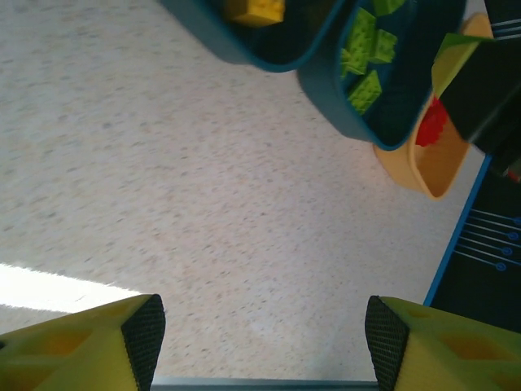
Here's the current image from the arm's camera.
Measure the gap from the fingertips to the light green lego at (366, 91). Answer in a sentence.
Answer:
The gap between the jaw tips and the light green lego at (366, 91) is about 35.2 centimetres.
